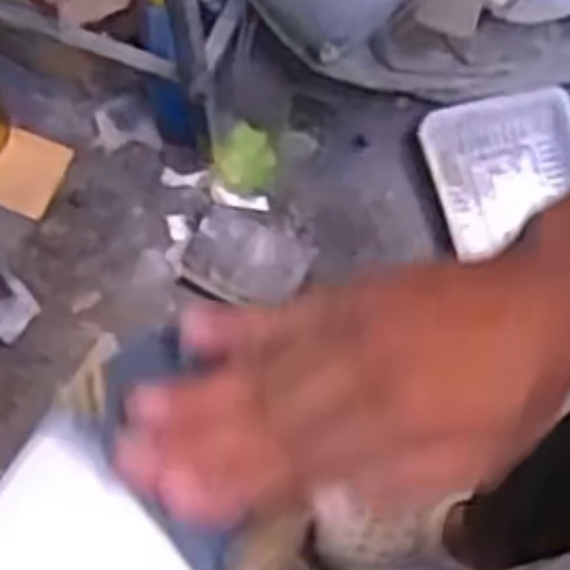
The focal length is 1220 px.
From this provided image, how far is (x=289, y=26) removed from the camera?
1.388 m

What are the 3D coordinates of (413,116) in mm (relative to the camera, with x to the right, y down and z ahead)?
(162, -211, 1538)

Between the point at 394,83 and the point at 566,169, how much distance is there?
259mm

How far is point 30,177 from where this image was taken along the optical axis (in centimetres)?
154.0

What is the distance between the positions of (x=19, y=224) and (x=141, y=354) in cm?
112.9

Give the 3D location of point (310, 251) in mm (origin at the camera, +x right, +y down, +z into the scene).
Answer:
(31, -40, 1457)

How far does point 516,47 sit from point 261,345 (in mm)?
1025

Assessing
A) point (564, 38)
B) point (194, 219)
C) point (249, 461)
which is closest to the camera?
point (249, 461)

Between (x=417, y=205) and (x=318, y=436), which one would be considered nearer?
(x=318, y=436)

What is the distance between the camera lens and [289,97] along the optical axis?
159.6cm

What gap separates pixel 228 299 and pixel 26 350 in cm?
24.9

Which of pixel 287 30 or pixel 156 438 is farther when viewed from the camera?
pixel 287 30

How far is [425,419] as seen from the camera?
0.413 metres

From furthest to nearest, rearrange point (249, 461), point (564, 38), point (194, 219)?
point (194, 219) → point (564, 38) → point (249, 461)

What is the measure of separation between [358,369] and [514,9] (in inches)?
36.37

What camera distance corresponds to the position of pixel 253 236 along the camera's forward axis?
1457mm

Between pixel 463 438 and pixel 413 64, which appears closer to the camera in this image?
pixel 463 438

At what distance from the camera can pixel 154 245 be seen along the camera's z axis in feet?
4.958

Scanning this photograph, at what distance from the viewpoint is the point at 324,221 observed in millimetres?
1440

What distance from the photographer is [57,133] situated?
1.592 metres

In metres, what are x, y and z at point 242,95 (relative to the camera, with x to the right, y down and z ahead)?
(-0.054, -0.247, 1.613)

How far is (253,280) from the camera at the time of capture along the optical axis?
1.480 m

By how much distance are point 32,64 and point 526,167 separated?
64.0cm
